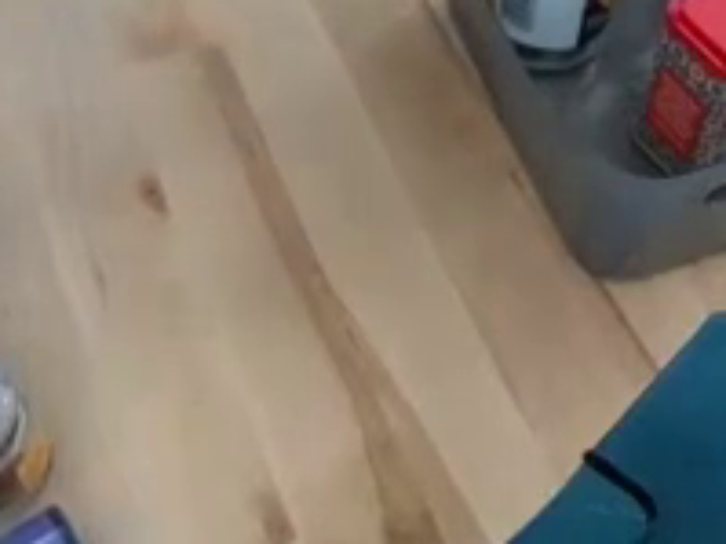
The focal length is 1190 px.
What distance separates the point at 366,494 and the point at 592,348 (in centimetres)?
10.1

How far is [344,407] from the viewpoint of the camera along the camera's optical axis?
0.452 meters

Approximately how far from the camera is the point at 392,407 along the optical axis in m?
0.451

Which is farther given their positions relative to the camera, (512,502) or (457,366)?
(457,366)

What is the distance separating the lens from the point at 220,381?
0.459 metres

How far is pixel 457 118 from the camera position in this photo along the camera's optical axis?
520mm

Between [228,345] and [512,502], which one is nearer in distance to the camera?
[512,502]

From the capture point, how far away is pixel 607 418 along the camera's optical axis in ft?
1.464

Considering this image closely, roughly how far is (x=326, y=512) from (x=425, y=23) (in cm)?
23.2

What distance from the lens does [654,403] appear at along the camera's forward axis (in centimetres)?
8.3

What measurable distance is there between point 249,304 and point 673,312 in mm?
163

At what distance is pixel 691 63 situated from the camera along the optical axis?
44.4cm

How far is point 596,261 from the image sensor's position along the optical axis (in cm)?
46.9

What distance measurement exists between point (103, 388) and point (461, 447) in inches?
4.99

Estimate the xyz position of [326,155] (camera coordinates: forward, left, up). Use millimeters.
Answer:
(511, 13, 49)

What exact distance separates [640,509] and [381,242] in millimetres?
421

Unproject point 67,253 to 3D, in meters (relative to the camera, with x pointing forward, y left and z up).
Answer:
(0.488, 0.106, 0.008)

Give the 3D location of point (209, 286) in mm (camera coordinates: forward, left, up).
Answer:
(480, 54, -5)

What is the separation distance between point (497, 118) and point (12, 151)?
0.631ft

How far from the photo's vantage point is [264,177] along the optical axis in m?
0.505
